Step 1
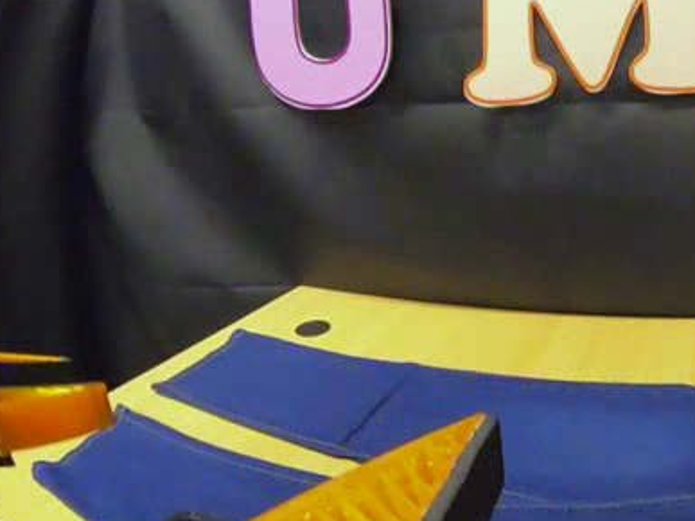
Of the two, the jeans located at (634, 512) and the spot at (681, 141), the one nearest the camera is the jeans located at (634, 512).
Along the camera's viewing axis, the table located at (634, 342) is 64.8 centimeters out.
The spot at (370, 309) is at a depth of 87.9 centimeters.
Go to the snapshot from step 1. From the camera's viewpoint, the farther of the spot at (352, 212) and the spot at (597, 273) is the spot at (352, 212).
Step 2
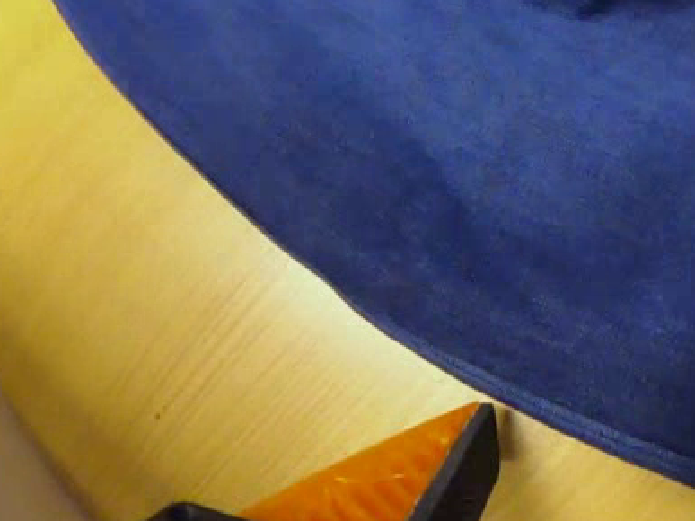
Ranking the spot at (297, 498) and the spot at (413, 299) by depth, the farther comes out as the spot at (413, 299).
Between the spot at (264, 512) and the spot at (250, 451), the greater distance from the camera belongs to the spot at (250, 451).
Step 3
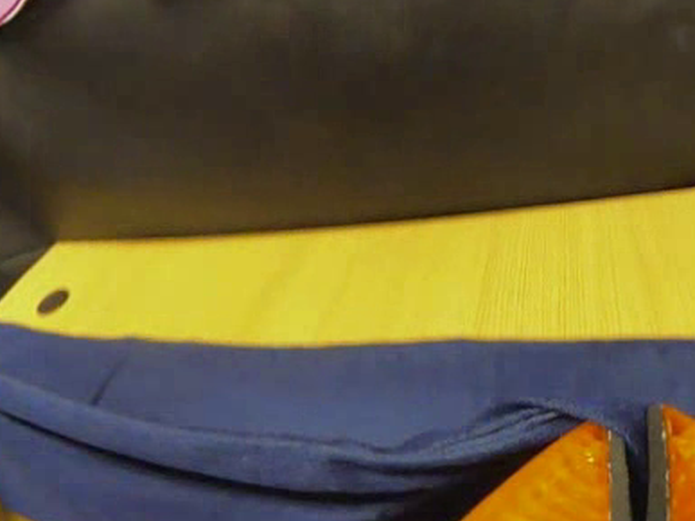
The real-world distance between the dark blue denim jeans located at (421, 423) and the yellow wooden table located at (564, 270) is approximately 19.6 centimeters.
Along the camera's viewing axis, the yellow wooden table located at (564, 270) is 44.6 centimeters out.
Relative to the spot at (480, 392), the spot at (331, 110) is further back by 14.9 centimeters.
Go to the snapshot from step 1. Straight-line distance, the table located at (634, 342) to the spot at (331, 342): 40.4 centimeters.
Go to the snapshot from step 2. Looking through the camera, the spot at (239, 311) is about 20.2 centimeters away.
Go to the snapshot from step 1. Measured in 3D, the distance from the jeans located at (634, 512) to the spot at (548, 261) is 43.5 centimeters.
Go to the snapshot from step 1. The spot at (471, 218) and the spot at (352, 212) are 18.0 centimeters apart.
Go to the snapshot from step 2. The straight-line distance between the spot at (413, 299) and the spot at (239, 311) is 6.7 centimeters.
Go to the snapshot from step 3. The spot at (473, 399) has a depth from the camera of 35.2 centimeters.
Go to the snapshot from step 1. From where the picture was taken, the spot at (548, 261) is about 74.3 centimeters away.
